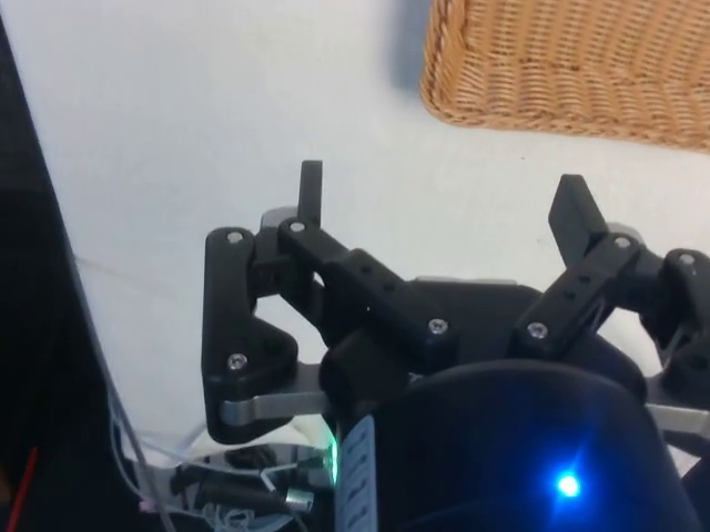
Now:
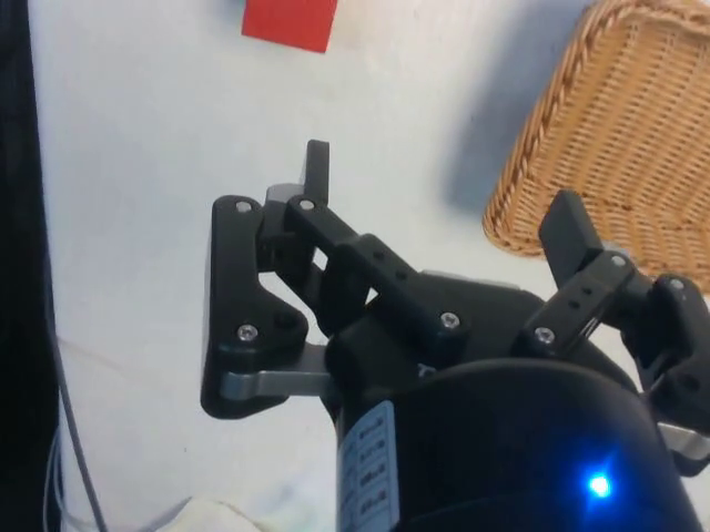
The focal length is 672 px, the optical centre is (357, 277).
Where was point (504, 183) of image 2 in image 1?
[429, 52]
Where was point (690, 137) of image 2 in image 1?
out of view
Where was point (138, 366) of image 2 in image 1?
[148, 278]
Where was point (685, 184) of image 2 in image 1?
[629, 35]
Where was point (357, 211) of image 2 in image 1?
[313, 104]
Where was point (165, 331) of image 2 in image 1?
[165, 242]
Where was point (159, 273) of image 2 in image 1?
[146, 186]
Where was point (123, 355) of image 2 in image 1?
[133, 268]
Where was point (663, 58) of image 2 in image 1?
out of view
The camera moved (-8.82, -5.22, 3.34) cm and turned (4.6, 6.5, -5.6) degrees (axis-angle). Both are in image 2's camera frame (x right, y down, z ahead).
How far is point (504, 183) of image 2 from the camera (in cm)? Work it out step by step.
Match in image 1: (429, 52)
Lens distortion: small
Without the rotation = (429, 52) rotated by (-4.6, -6.5, 5.6) degrees = (370, 116)
Shift in x = 370 - 504 = -134 px
Pixels from centre = 370 - 357 = 13 px
Depth = (focal length * move right - pixels from centre * move ahead) / shift = (672 * (-8.82) - 13 * 3.34) / (-134) = (-5927.04 - 43.42) / (-134) = -5970.46 / (-134) = 44.6 cm
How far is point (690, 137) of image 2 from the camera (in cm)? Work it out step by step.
Match in image 1: out of view, so can't triangulate
Depth by eye ~ 49.1 cm
